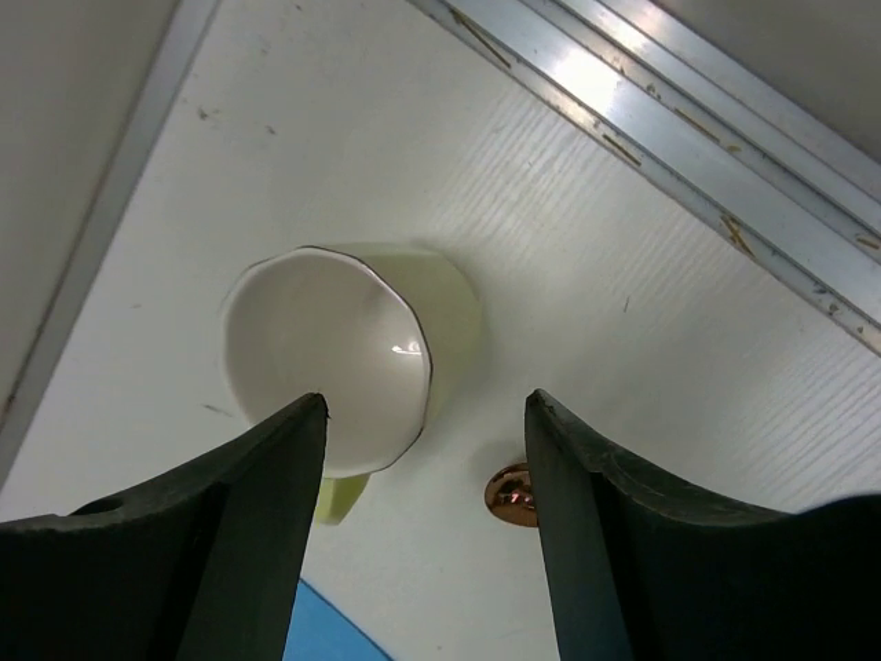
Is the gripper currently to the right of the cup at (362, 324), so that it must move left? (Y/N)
Y
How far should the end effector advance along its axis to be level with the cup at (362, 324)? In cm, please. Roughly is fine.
10 cm
